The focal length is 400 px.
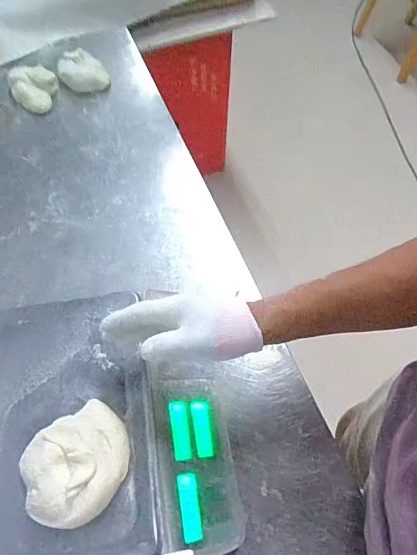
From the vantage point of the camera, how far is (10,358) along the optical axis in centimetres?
51.4

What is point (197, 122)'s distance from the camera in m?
1.71

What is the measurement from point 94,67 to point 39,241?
475 millimetres

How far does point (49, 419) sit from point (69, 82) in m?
0.80

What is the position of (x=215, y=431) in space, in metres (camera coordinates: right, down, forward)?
(0.010, 0.206, 0.541)

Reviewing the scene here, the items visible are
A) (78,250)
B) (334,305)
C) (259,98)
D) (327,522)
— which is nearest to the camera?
(334,305)

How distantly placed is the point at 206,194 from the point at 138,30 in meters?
0.75

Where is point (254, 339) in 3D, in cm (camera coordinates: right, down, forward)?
(4.5, 6.1, 39.6)

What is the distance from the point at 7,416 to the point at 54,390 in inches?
2.32

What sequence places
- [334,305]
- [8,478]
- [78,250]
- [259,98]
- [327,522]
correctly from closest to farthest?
[334,305]
[8,478]
[327,522]
[78,250]
[259,98]

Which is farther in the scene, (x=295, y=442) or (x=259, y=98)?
(x=259, y=98)

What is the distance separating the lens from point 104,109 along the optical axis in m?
0.93

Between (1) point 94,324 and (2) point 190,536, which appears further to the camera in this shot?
(1) point 94,324

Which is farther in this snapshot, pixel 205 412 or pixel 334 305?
pixel 205 412

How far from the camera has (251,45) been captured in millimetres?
1385

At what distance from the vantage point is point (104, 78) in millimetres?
941

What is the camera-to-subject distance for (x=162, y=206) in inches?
30.16

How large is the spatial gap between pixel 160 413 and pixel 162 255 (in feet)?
0.97

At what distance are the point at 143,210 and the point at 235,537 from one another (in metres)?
0.54

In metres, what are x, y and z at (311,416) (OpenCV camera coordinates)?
(0.149, 0.203, 0.588)

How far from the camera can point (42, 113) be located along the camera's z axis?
2.904 ft

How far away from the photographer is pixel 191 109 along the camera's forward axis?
1.64m

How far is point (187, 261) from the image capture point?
71.0 cm
